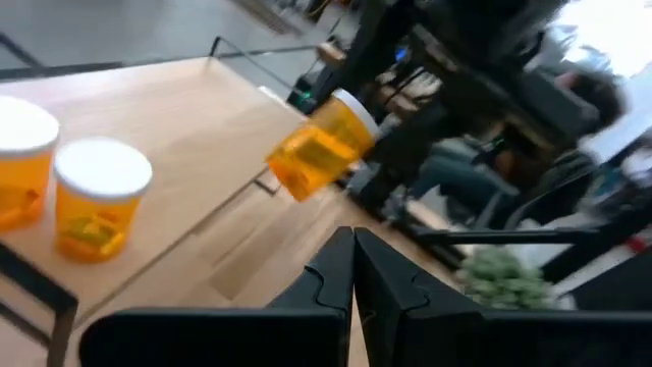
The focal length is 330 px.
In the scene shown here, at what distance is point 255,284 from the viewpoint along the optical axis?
43.7cm

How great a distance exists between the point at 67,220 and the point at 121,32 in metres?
2.950

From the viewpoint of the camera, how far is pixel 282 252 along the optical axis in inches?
19.84

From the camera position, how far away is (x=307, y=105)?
2.191m

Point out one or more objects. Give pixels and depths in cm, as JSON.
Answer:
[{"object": "carried bottle", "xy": [323, 145], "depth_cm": 19.4}]

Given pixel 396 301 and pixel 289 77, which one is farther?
pixel 289 77

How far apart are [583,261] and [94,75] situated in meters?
0.800

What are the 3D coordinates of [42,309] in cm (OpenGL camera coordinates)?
(-15.3, -6.6, -17.5)

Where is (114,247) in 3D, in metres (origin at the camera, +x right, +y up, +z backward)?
(-0.136, -0.039, -0.209)

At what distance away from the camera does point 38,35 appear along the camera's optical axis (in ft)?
6.441

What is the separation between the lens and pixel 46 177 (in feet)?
0.625

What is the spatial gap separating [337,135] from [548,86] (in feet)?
0.420

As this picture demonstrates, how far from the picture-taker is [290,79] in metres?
3.488

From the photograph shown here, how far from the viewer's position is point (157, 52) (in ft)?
8.308

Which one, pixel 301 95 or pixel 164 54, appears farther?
pixel 164 54

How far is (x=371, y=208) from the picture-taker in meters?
0.705

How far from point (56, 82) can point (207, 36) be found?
3.381 meters

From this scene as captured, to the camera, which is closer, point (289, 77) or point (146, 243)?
point (146, 243)
